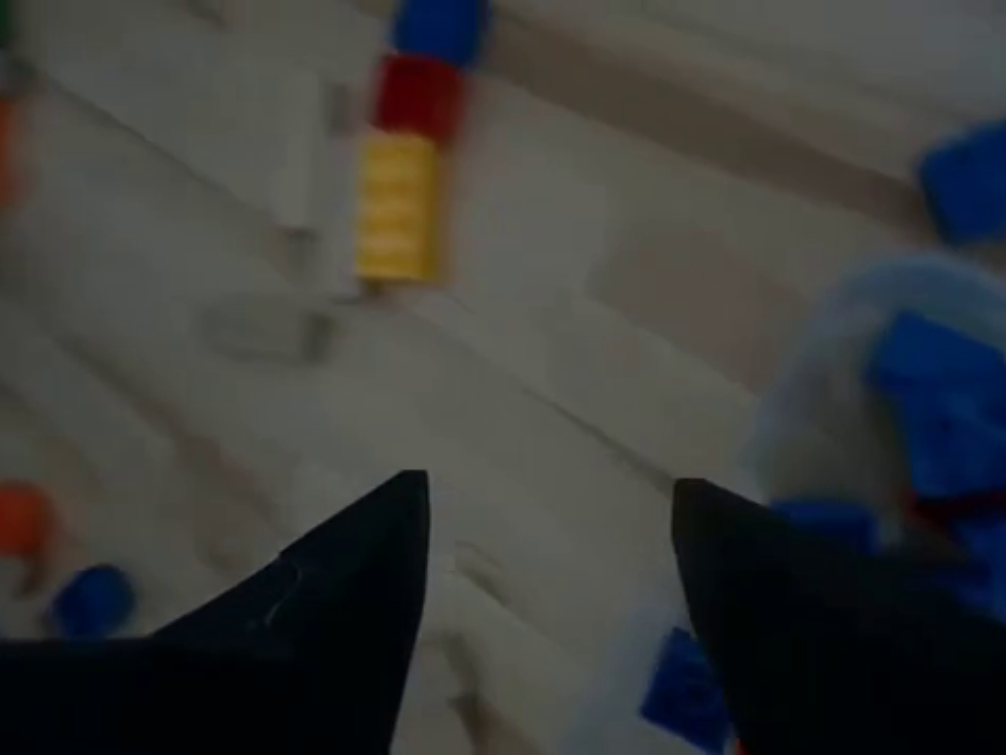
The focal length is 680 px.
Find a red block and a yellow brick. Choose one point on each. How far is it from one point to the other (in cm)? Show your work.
Red block: pixel (420, 93), depth ≈ 29.6 cm
Yellow brick: pixel (401, 181), depth ≈ 30.4 cm
Offset in the image plane ≈ 3.7 cm
Depth offset = 30.4 − 29.6 = 0.8 cm
Straight-line distance = √(offset in the image plane² + depth offset²) = √(3.7² + 0.8²) = 3.8 cm
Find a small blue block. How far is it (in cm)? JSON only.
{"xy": [686, 703], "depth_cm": 25.4}
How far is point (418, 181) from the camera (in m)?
0.301
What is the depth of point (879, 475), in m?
0.252
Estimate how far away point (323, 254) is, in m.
0.325
